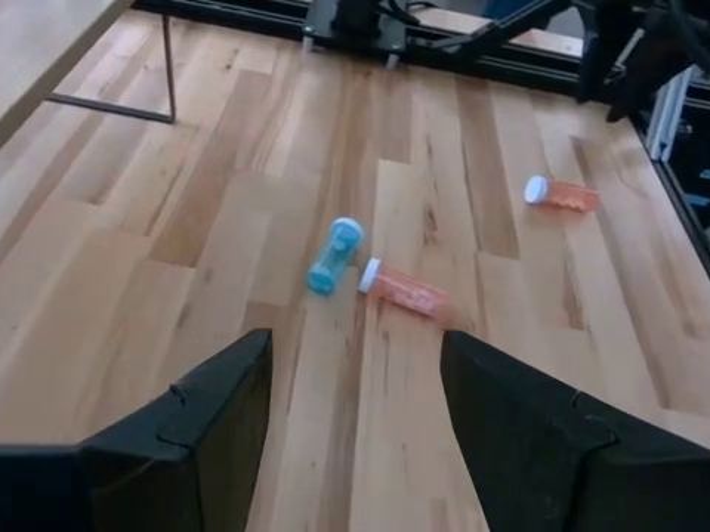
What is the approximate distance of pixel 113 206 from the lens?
37.7 centimetres

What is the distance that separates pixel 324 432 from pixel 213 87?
1.260 feet

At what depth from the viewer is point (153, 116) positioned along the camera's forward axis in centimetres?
45.3

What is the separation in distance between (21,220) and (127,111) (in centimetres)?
15.9

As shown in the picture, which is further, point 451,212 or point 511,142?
point 511,142

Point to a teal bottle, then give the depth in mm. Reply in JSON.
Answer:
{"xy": [332, 254], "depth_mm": 370}

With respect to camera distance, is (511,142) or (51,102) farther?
(511,142)

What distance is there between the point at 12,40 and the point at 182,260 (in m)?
0.171

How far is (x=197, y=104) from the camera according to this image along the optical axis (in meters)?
0.481

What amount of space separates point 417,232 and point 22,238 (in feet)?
1.032

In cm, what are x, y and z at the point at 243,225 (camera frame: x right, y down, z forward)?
(-9.3, -3.3, 39.1)

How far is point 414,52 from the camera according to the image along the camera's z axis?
1.976 ft

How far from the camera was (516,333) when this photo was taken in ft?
1.234

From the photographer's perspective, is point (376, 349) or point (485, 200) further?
point (485, 200)

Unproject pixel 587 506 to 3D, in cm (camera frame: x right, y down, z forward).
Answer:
(2.9, 3.1, 6.2)

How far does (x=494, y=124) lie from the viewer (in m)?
0.559

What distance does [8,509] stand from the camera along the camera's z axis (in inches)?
1.30

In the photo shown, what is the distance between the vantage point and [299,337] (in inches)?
13.22
